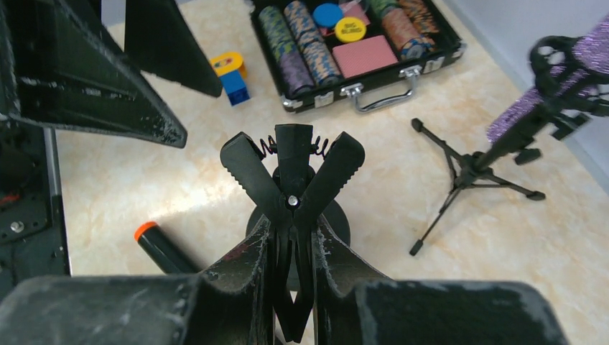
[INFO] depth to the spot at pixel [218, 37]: 55.0 cm
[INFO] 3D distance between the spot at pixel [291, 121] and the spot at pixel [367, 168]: 13.6 cm
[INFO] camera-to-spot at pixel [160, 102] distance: 17.1 cm
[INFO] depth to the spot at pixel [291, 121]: 47.8 cm
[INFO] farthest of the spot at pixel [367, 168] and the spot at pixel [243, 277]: The spot at pixel [367, 168]
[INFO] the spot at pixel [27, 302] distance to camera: 3.2 cm
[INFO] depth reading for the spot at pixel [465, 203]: 41.9 cm
